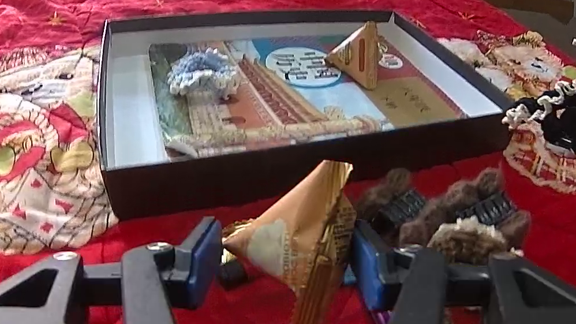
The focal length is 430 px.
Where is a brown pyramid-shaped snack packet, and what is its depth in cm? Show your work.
Position in the image: (357, 55)
Endpoints: (349, 74), (377, 32)
Apparent size = √((377 - 349)² + (74 - 32)²) = 50 px
True size ≈ 4.7 cm
Depth = focal length · true size / apparent size = 430 · 4.7 / 50 = 40.4 cm
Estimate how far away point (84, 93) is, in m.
0.34
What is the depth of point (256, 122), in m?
0.33
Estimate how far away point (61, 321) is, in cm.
6.2
